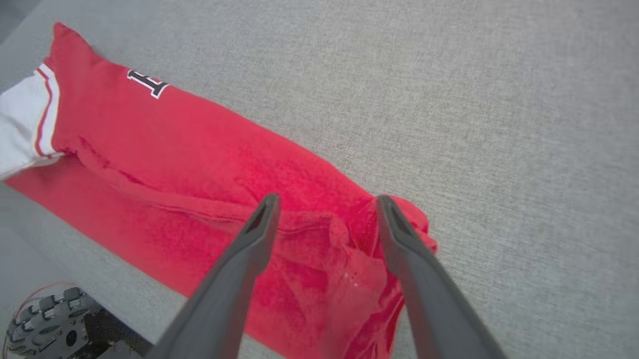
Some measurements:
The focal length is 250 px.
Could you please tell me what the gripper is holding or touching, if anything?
The gripper's two fingers are open over the end of a red garment, and it isn't clear whether they are touching it.
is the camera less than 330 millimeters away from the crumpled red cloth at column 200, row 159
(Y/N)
Y
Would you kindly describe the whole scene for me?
A red piece of clothing with a white section and a dark letter outlined in white lies stretched out on a plain grey surface. Two dark gripper fingers reach in from the bottom of the view. A dark mechanical-looking object is partly visible in the lower left corner.
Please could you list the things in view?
Red and white garment, grey surface, gripper fingers, dark mechanical-looking object
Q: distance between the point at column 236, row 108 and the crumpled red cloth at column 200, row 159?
~51 millimeters
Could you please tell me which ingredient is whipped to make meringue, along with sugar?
Egg whites
